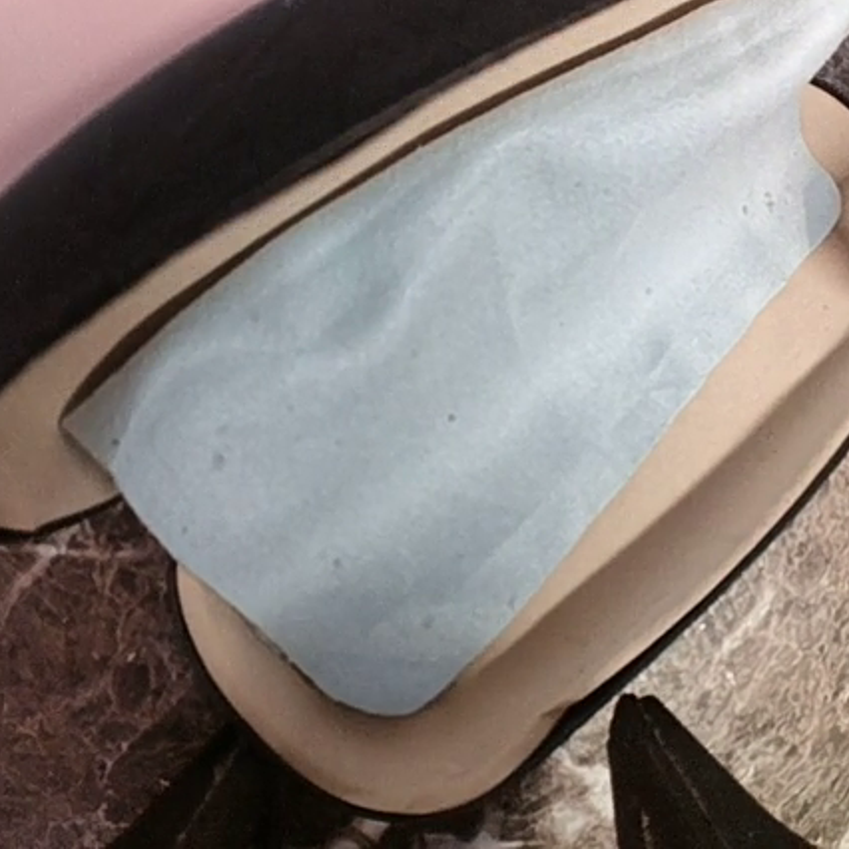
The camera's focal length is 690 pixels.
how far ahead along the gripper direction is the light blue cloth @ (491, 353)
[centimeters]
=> 2.0 cm
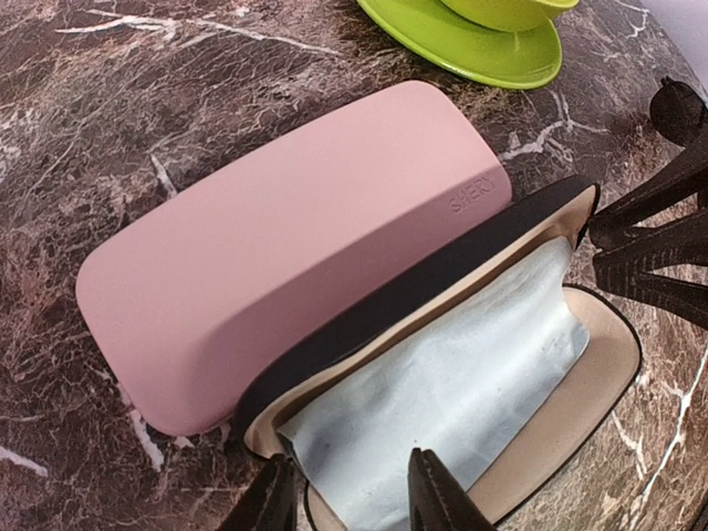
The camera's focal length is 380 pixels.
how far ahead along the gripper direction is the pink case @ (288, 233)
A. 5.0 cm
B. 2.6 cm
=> A. 5.0 cm
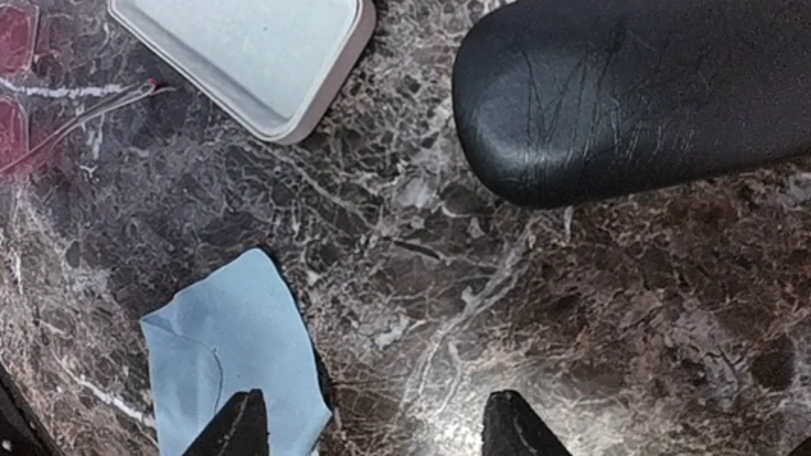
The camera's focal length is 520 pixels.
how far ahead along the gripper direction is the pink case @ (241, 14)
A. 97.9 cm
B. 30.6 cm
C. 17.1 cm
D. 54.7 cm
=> C. 17.1 cm
